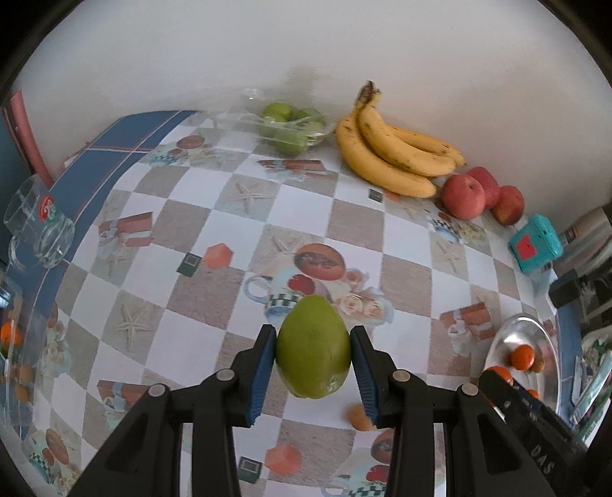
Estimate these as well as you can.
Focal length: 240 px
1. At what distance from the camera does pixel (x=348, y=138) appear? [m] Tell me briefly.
It's 0.285 meters away.
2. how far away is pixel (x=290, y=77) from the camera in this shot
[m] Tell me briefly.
It's about 0.306 meters away.
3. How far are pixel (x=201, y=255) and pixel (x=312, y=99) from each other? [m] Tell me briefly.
About 0.328 meters.
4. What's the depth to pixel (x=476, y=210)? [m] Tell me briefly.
Estimated at 0.279 meters.
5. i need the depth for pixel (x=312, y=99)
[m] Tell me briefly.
I'd estimate 0.336 meters.
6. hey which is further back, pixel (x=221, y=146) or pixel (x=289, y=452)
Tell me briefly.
Pixel (x=221, y=146).
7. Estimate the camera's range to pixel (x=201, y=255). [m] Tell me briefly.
Depth: 0.224 meters.
